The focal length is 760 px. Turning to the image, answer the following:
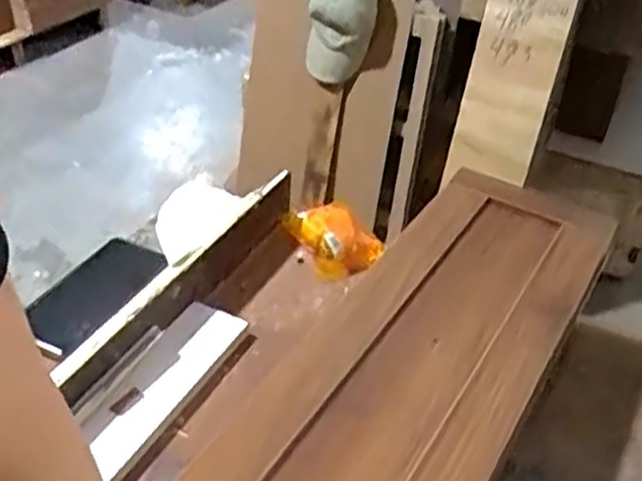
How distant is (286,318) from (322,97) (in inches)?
40.30

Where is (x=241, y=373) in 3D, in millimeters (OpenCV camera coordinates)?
(-73, 121, 697)

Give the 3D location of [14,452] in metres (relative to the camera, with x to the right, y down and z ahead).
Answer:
(-0.126, 0.087, 0.316)

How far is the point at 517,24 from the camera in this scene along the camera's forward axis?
1.403m

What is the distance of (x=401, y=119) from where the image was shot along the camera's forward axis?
5.533 ft

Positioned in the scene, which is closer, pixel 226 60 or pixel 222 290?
pixel 222 290

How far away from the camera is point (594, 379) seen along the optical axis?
0.749 m

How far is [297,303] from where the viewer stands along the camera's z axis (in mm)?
782

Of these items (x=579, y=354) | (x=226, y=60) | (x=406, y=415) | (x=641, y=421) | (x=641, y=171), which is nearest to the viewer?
(x=406, y=415)

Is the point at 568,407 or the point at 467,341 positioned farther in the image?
the point at 568,407

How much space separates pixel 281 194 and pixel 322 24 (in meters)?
0.779

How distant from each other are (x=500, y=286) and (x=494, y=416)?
14.7 centimetres

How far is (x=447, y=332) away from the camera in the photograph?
2.116ft

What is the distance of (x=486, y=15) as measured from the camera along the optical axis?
4.989ft

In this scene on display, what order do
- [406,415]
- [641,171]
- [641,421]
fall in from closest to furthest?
[406,415] → [641,421] → [641,171]

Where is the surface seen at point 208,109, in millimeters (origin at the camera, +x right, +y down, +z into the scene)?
(-409, -476, 2787)

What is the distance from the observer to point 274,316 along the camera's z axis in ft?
2.518

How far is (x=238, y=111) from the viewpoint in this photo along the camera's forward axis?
274.4 cm

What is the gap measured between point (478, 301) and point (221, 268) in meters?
0.272

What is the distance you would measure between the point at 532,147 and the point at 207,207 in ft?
3.173

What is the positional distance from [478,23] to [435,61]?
4.62 inches

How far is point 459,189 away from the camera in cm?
79.7

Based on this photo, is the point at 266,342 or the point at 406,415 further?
the point at 266,342
